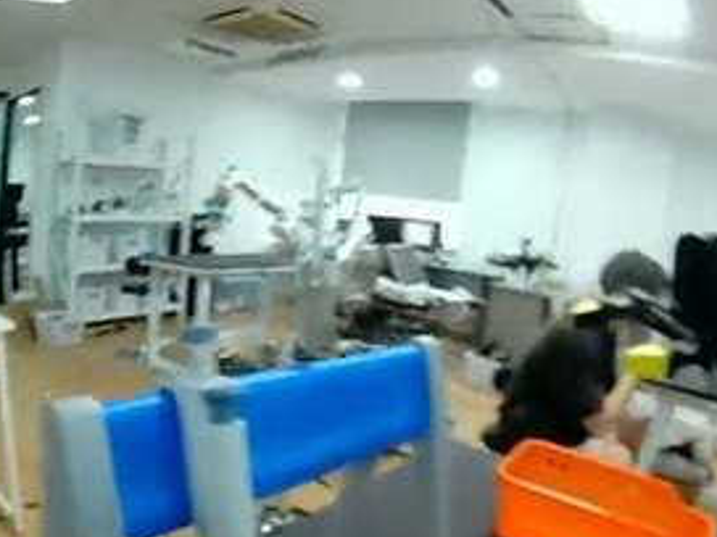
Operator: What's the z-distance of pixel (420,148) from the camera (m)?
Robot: Depth: 6.159 meters.
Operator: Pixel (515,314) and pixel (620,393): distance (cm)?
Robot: My estimate is 225.5 centimeters.
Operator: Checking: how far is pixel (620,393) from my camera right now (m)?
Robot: Depth: 1.710 meters.
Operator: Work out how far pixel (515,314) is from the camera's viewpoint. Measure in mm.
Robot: Estimated at 3950 millimeters.
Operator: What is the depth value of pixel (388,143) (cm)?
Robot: 639.1 centimeters from the camera.
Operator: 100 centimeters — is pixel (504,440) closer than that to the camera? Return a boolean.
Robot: false
